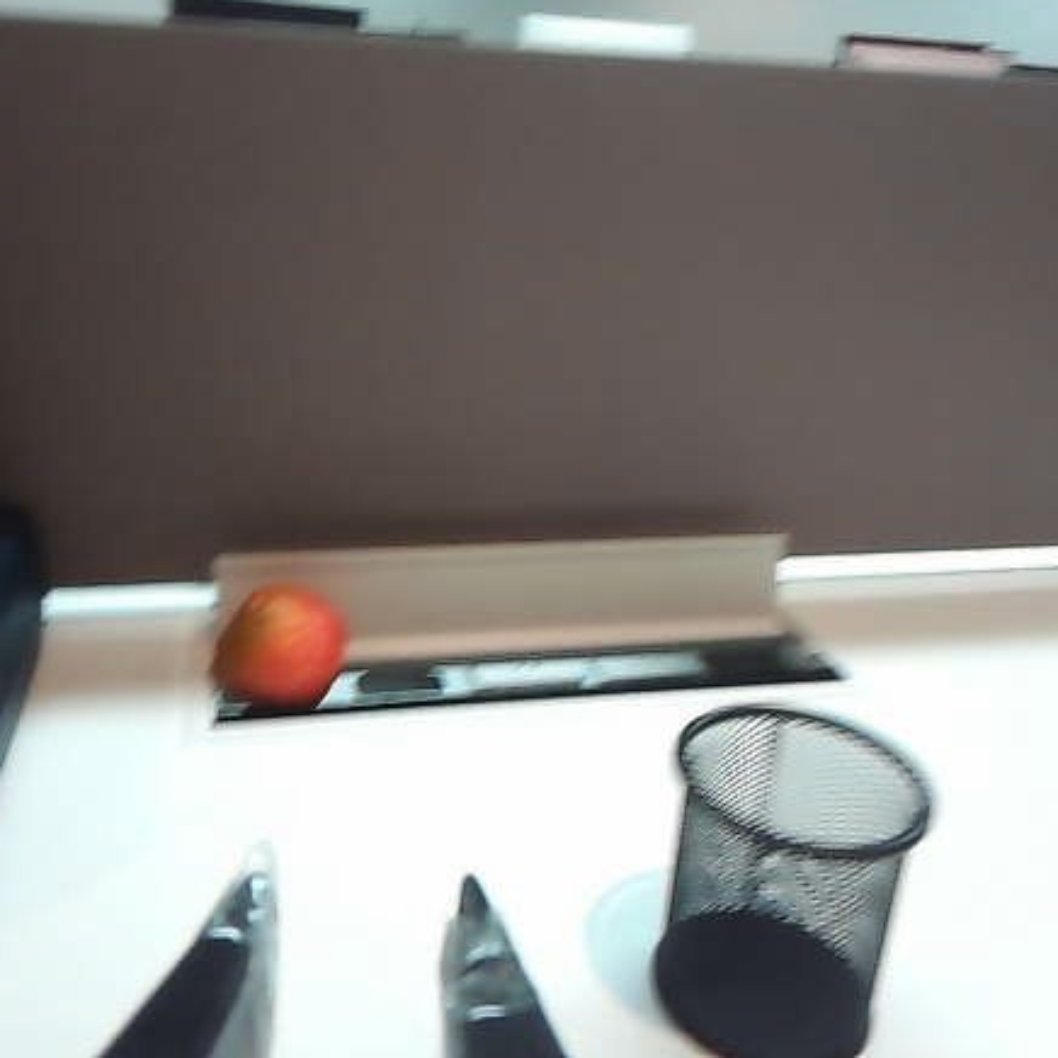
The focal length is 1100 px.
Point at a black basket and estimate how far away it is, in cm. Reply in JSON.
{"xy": [804, 814], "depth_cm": 43.7}
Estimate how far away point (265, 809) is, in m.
0.52
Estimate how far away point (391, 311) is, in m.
0.65
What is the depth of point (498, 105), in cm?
61.5
